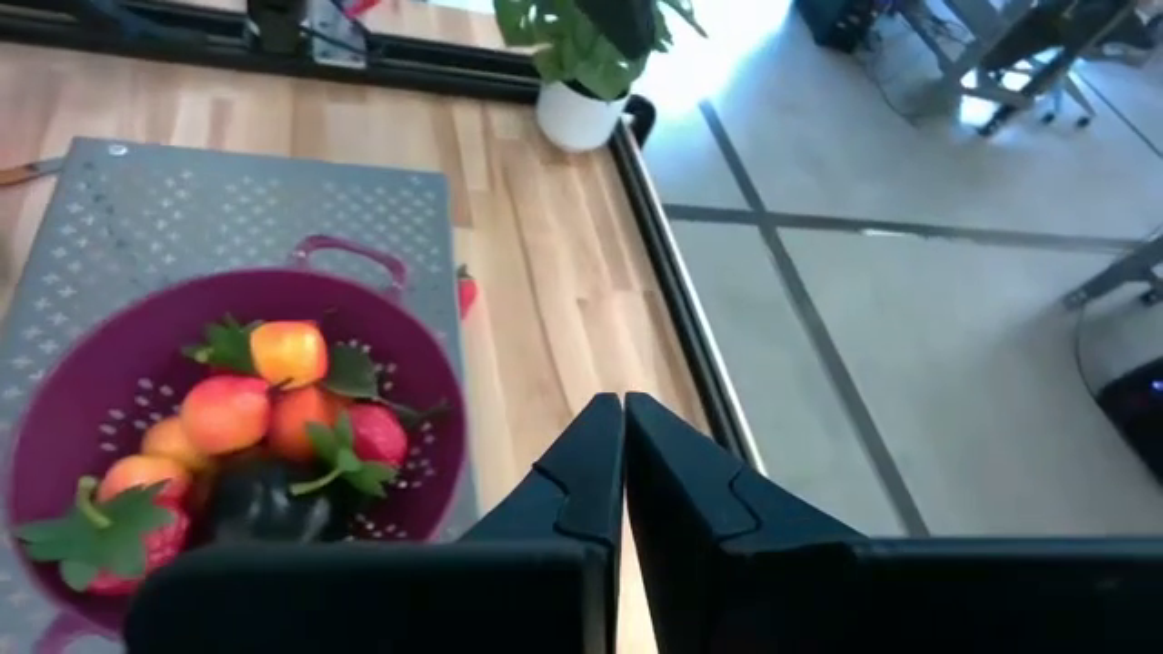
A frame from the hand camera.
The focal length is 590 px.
The true width of the orange-red fruit seen at (x=224, y=415) is 0.033 m.
Measured across, the red strawberry seen at (x=382, y=436) comes to 0.018 m.
The purple colander seen at (x=119, y=382) lies at roughly 0.233 m from the camera.
